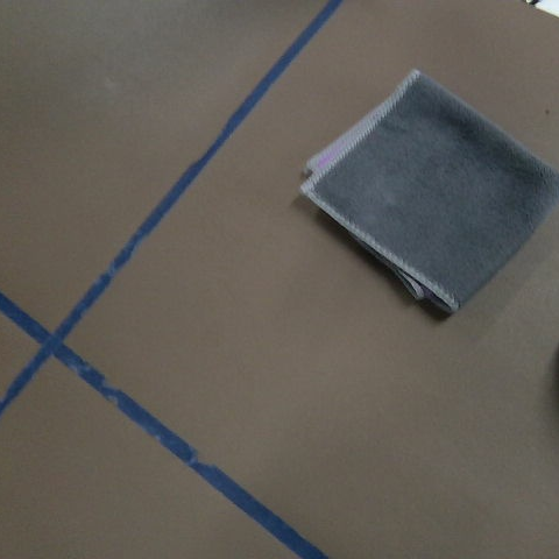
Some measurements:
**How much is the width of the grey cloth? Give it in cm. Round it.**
13cm

